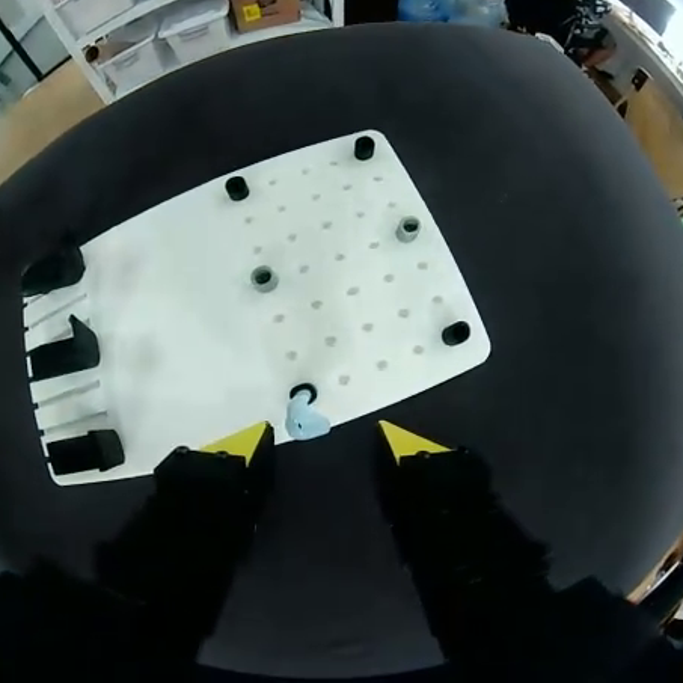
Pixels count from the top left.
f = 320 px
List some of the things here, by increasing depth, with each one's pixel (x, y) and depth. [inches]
1. light blue plastic piece: [303, 421]; 4.7 in
2. white pegboard: [204, 308]; 6.3 in

